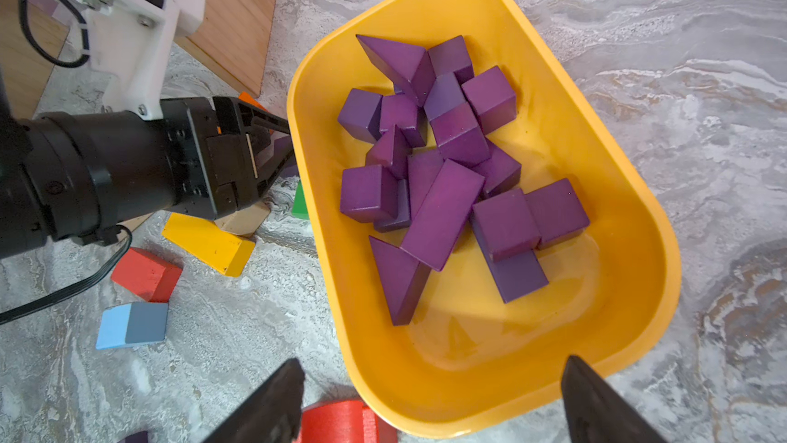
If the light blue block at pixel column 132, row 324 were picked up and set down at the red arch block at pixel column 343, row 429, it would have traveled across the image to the right.
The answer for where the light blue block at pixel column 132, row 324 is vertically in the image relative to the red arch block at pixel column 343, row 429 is up.
